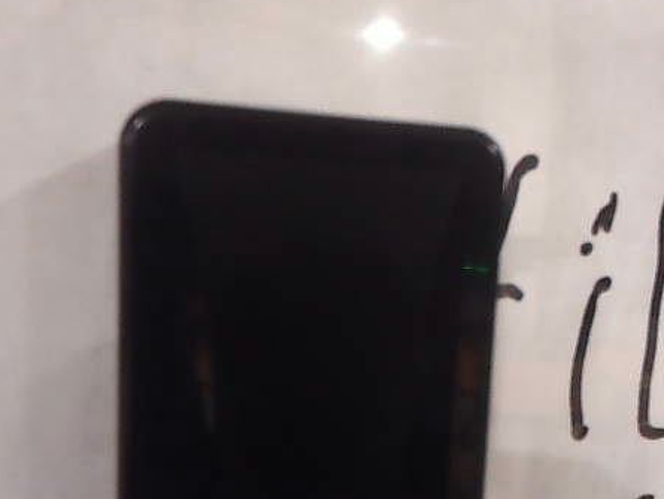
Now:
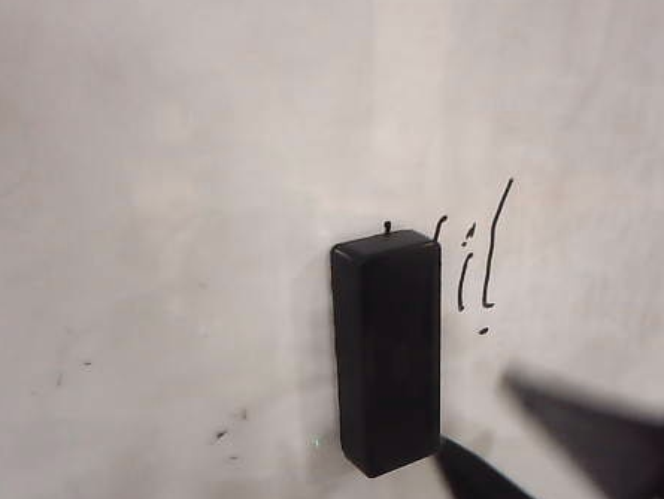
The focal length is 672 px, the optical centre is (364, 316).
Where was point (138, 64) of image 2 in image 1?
out of view
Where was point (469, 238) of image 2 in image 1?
[600, 233]
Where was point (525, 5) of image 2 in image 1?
out of view
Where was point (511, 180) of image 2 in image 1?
out of view
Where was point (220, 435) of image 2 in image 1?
out of view
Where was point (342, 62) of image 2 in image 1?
out of view
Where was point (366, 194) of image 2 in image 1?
[277, 41]
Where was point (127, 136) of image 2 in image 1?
out of view
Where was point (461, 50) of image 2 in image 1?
out of view
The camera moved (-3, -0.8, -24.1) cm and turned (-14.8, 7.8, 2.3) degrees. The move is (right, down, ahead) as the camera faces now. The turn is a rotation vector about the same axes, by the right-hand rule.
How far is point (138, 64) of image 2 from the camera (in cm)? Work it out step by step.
In image 1: out of view, so can't triangulate
Depth ≈ 25.9 cm
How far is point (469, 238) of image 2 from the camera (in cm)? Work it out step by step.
In image 1: (600, 233)
Lens distortion: small
Corrected for the turn = (600, 233) rotated by (14.8, -7.8, -2.3) degrees = (506, 45)
Disparity in y = 45 - 238 = -193 px
Pixels from centre = 45 - 316 = -271 px
Depth = (focal length * move down - pixels from centre * move ahead) / disparity = (672 * (-0.8) - (-271) * (-24.1)) / (-193) = (-537.6 - 6531.1) / (-193) = -7068.7 / (-193) = 36.6 cm
